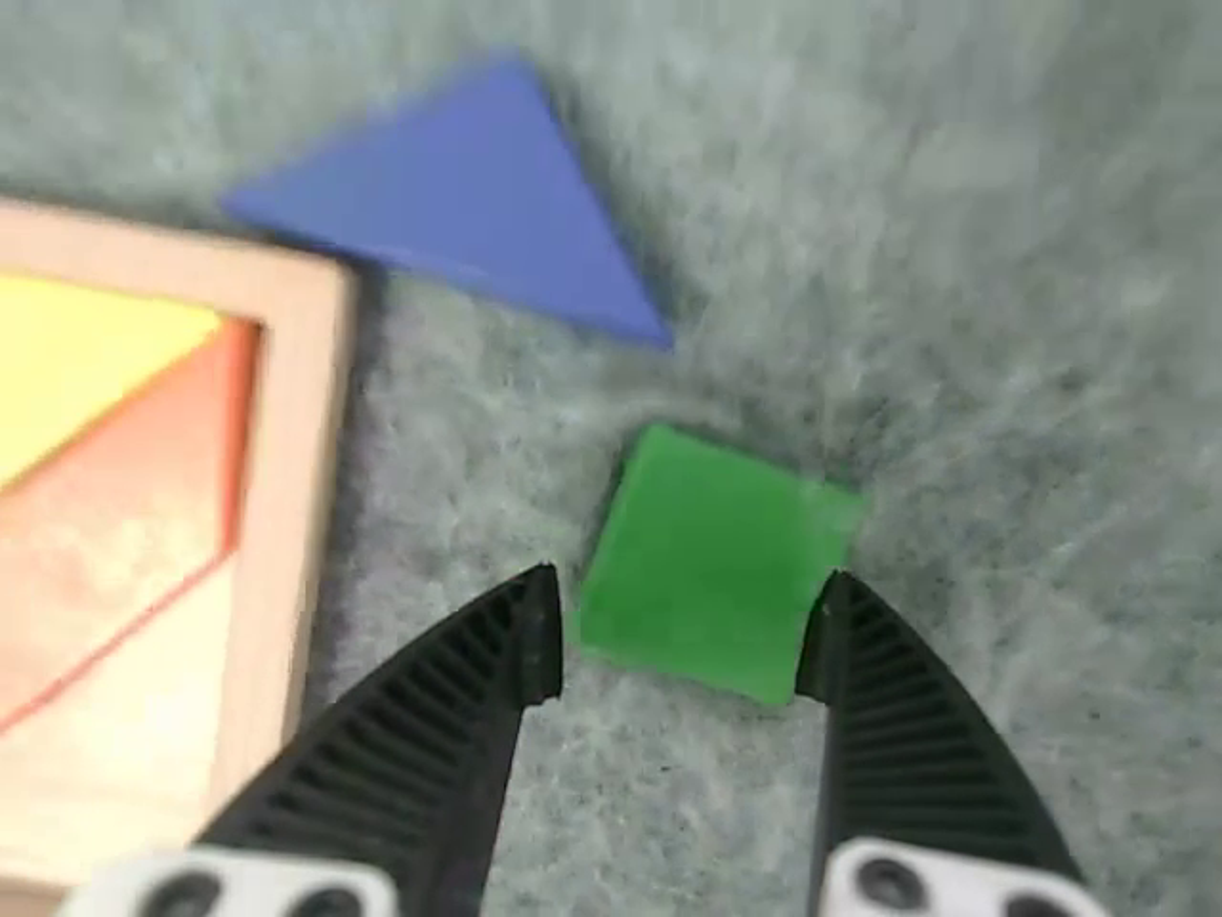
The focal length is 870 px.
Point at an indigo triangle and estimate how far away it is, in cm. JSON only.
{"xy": [466, 190], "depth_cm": 12.8}
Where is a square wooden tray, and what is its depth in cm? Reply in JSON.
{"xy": [289, 495], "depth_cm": 13.7}
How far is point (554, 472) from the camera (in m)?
0.145
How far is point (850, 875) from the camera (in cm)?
7.3
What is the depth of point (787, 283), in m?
0.142
